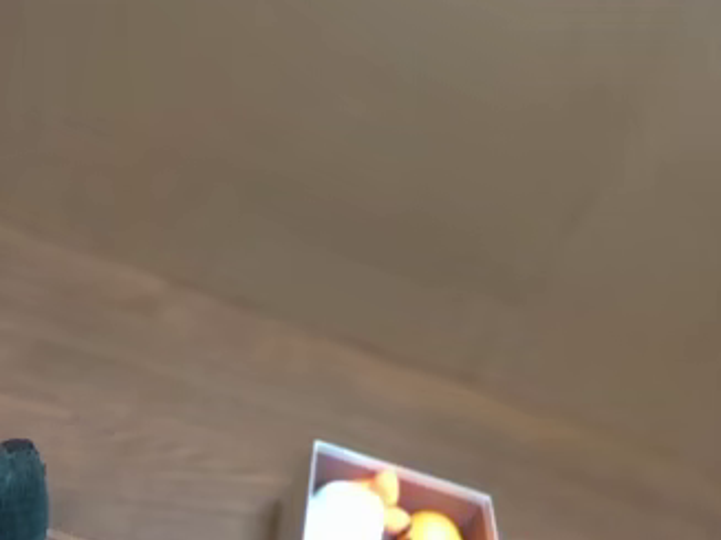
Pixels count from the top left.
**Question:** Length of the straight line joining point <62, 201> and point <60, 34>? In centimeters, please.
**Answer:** ~20.3 cm

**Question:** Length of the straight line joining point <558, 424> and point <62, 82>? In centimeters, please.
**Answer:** ~79.5 cm

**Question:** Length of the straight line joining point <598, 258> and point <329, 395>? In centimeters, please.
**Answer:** ~38.1 cm

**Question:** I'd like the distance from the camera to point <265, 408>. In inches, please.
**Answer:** ~32.4 in

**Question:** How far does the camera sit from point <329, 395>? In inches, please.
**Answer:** ~34.9 in

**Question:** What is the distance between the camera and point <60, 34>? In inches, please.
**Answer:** ~29.4 in

